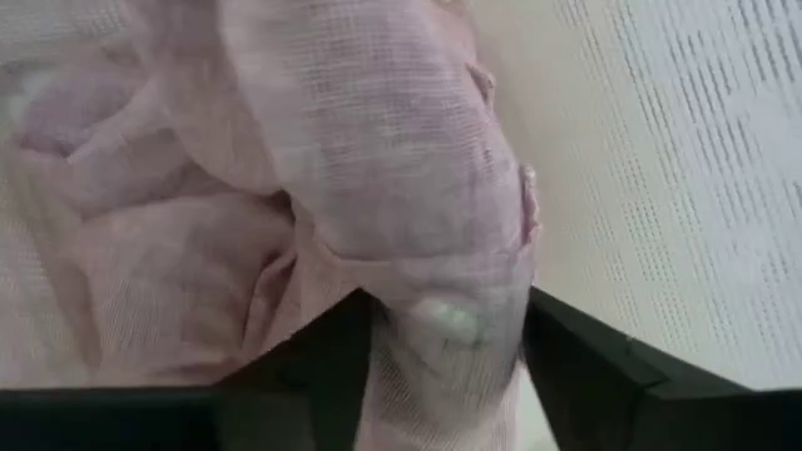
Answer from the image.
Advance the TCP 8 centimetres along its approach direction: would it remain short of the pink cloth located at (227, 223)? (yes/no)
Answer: No.
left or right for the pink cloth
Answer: Left.
